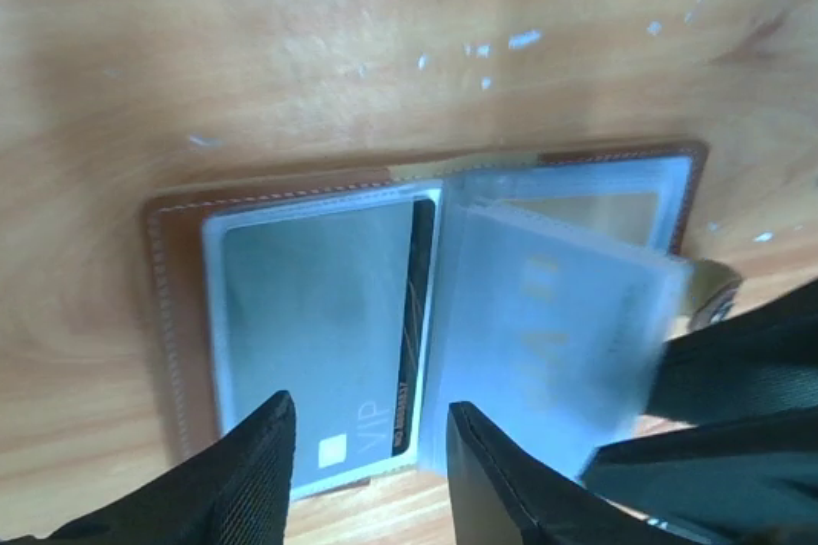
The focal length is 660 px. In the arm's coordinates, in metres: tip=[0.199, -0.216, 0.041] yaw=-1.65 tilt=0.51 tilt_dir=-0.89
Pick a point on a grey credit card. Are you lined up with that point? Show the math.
Grey credit card: at (319, 283)
Going straight down, the gripper lands at: (329, 343)
Error right in the image: about -0.002 m
Error up in the image: about 0.017 m
Image right, in the arm's axes = (cos(yaw), sin(yaw)) = (cos(-1.65), sin(-1.65)) = (-0.079, -0.997)
Image up, in the arm's axes = (-sin(yaw), cos(yaw)) = (0.997, -0.079)
Move = error right * image right + error up * image up = -0.002 * (-0.079, -0.997) + 0.017 * (0.997, -0.079) = (0.017, 0.001) m
Goal = tip + move = (0.199, -0.216) + (0.017, 0.001) = (0.216, -0.215) m
Distance to move = sqrt(0.017^2 + 0.001^2) = 0.017 m
Lined up (within 0.02 m)? 0.017 < 0.02, so yes
